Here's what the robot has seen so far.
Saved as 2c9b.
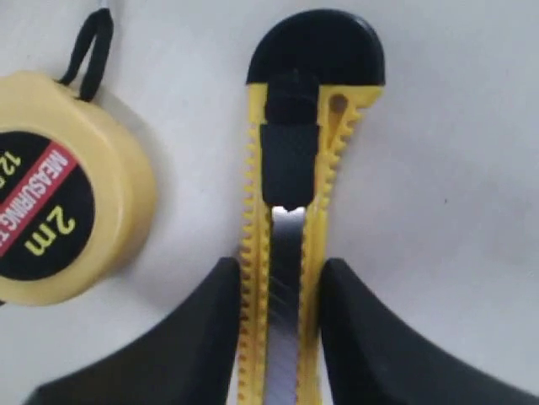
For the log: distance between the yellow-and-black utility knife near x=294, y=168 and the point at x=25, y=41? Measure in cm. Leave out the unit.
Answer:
9
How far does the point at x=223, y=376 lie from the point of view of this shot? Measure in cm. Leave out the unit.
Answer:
9
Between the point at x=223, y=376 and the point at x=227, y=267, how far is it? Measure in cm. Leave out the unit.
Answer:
3
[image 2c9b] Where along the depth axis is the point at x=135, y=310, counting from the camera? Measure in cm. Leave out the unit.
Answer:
13
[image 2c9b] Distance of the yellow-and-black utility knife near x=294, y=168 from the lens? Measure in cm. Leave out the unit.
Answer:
11
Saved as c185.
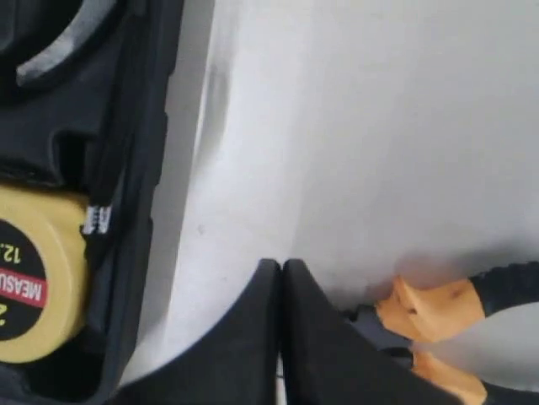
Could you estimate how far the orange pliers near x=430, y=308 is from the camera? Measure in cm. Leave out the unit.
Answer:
14
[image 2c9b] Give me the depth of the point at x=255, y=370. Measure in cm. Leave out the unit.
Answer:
12
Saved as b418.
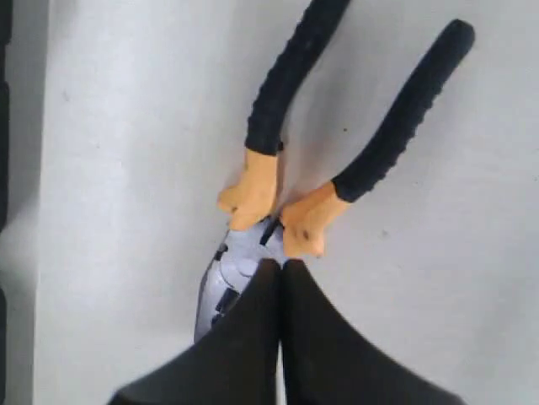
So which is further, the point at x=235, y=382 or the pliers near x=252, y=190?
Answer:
pliers near x=252, y=190
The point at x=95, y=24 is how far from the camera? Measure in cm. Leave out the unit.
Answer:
14
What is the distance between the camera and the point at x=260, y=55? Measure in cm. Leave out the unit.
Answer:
15
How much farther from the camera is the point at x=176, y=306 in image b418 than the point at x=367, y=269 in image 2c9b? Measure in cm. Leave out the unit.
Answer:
5
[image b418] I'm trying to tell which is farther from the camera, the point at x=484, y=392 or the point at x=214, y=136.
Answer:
point at x=484, y=392
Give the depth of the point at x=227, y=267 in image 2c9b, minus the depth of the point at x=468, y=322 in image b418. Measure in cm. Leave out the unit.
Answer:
-8
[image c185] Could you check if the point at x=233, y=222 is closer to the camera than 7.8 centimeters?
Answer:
Nope
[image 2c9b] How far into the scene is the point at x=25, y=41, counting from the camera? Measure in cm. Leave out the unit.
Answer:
13
